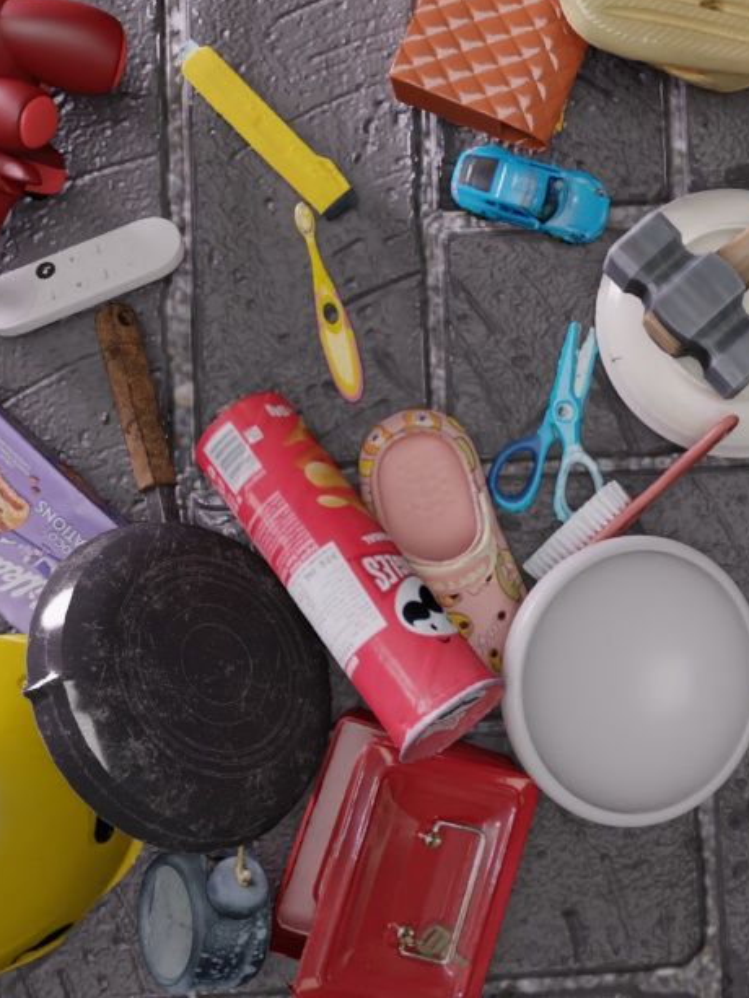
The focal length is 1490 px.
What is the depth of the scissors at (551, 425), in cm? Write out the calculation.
Edges: (596, 337), (499, 509)
Real span parallel to the image plane ≈ 13.0 cm
Span in the image = √((596 − 499)² + (509 − 337)²) = 197 px
Distance from the camera = focal length × real span / span in the image = 1490 × 13.0 / 197 = 98.3 cm
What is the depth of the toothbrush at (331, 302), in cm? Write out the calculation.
Edges: (298, 202), (356, 402)
Real span parallel to the image plane ≈ 13.5 cm
Span in the image = √((356 − 298)² + (402 − 202)²) = 208 px
Distance from the camera = focal length × real span / span in the image = 1490 × 13.5 / 208 = 96.7 cm
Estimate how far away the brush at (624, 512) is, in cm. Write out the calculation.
Edges: (524, 570), (738, 417)
Real span parallel to the image plane ≈ 16.7 cm
Span in the image = √((738 − 524)² + (570 − 417)²) = 263 px
Distance from the camera = focal length × real span / span in the image = 1490 × 16.7 / 263 = 94.6 cm
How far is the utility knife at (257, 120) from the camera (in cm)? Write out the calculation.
Edges: (186, 49), (346, 209)
Real span parallel to the image plane ≈ 14.8 cm
Span in the image = √((346 − 186)² + (209 − 49)²) = 226 px
Distance from the camera = focal length × real span / span in the image = 1490 × 14.8 / 226 = 97.6 cm
